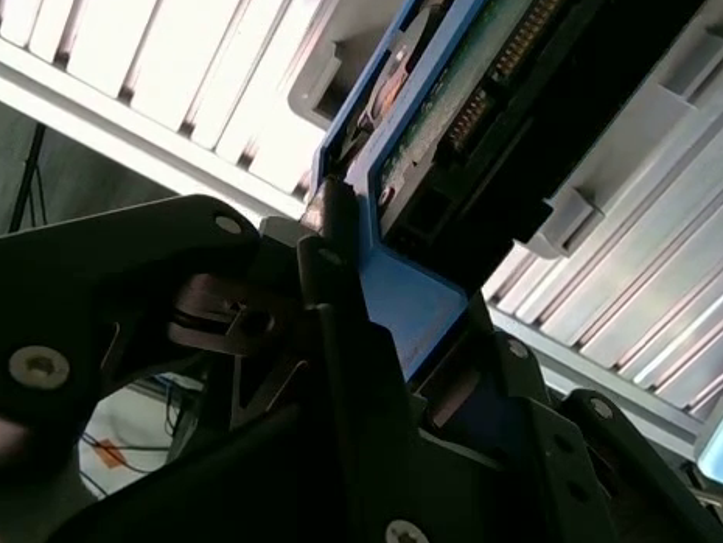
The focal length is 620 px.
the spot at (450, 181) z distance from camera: 12.5 centimetres
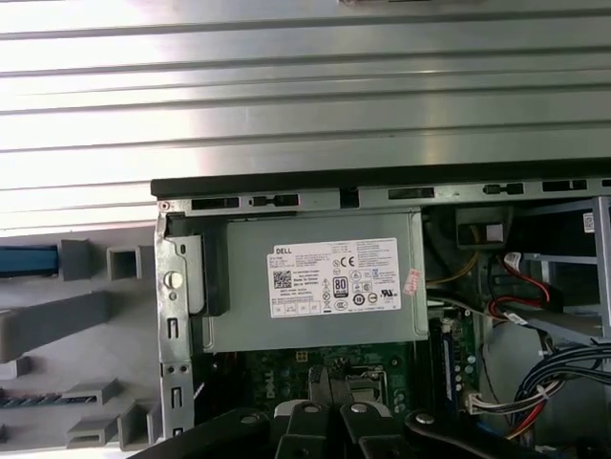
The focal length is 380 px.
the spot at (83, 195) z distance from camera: 37.8 centimetres
